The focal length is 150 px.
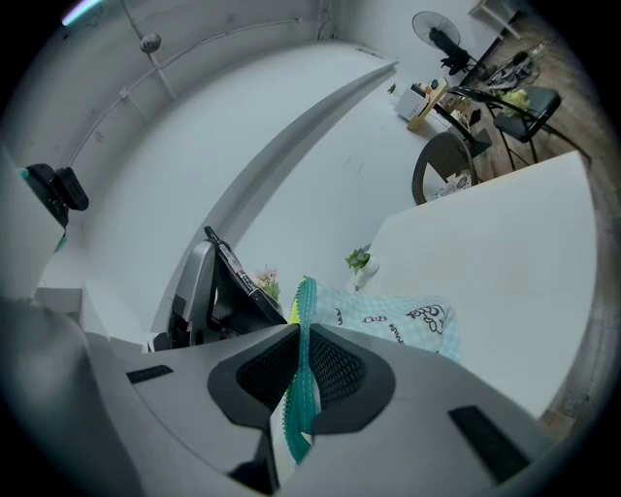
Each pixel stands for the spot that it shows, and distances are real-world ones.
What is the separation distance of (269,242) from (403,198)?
3.126 feet

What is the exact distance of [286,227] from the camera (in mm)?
798

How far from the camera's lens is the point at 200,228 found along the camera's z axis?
61.8 centimetres

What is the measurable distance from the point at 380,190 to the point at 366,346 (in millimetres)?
1053

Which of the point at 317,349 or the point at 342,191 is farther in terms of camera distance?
the point at 342,191

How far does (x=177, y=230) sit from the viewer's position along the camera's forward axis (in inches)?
23.23

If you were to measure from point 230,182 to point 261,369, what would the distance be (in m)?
0.806

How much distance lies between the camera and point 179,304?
0.097 metres

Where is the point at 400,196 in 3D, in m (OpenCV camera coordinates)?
(0.654, -0.391, 0.904)

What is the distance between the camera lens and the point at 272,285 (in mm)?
477

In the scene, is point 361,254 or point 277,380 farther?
point 361,254

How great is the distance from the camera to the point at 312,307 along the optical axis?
0.119m

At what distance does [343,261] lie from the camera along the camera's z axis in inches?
31.44

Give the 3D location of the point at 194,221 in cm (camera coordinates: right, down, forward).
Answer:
(-55.2, -14.6, 60.7)

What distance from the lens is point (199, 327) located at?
103 mm

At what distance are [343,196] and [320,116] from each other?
77.1cm

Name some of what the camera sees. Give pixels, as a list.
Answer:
- pale blue pouch (408, 326)

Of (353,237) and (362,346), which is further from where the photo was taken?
(353,237)
